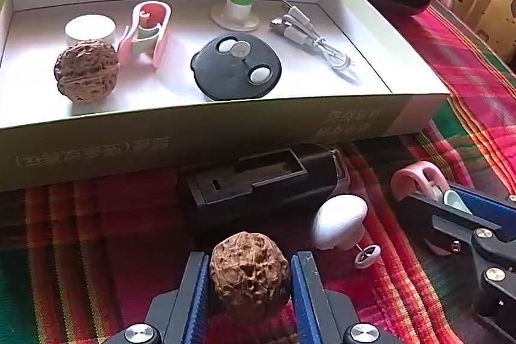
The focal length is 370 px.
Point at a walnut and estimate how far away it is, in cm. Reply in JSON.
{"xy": [248, 264], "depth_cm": 10.9}
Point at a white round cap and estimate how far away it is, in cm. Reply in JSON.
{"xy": [89, 27], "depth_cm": 16.7}
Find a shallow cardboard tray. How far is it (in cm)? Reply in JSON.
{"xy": [19, 135], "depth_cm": 10.4}
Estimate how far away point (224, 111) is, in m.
0.13
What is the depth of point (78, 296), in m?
0.11
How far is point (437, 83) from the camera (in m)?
0.19
